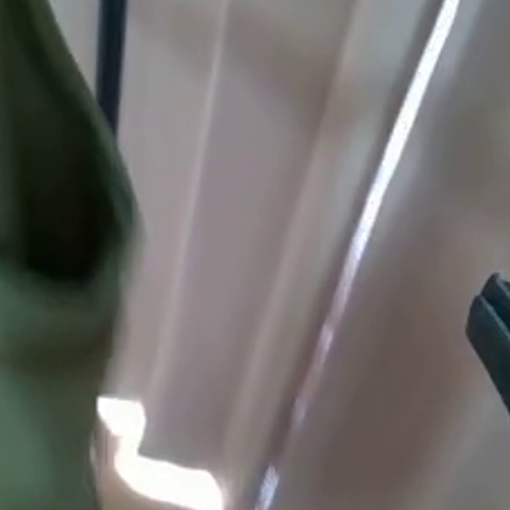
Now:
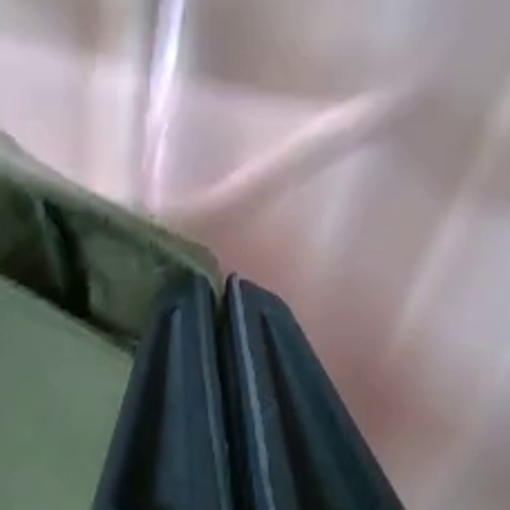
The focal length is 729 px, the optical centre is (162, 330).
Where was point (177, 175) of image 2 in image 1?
[379, 266]
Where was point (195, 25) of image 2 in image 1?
[428, 136]
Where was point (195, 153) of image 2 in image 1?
[402, 248]
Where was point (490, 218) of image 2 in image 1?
out of view
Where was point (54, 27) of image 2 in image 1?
[290, 121]
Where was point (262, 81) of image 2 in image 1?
[484, 194]
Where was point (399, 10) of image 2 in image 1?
out of view
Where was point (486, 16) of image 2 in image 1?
out of view
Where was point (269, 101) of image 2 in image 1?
[487, 212]
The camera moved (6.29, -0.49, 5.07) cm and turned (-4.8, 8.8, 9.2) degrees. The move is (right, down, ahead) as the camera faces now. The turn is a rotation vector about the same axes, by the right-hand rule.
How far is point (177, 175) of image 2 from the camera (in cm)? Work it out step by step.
Match in image 1: (379, 266)
Lens distortion: small
Without the rotation = (379, 266) rotated by (4.8, -8.8, -9.2) degrees = (246, 182)
Disparity in x = 246 - 177 = 69 px
Pixels from centre = 246 - 162 = 84 px
Depth = (focal length * move right - pixels from centre * move ahead) / disparity = (729 * 6.29 - 84 * 5.07) / 69 = (4585.41 - 425.88) / 69 = 4159.53 / 69 = 60.3 cm
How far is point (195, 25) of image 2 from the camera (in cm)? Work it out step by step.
Match in image 1: (428, 136)
Lens distortion: small
Without the rotation = (428, 136) rotated by (4.8, -8.8, -9.2) degrees = (275, 47)
Disparity in x = 275 - 195 = 80 px
Pixels from centre = 275 - 162 = 113 px
Depth = (focal length * move right - pixels from centre * move ahead) / disparity = (729 * 6.29 - 113 * 5.07) / 80 = (4585.41 - 572.91) / 80 = 4012.5 / 80 = 50.2 cm
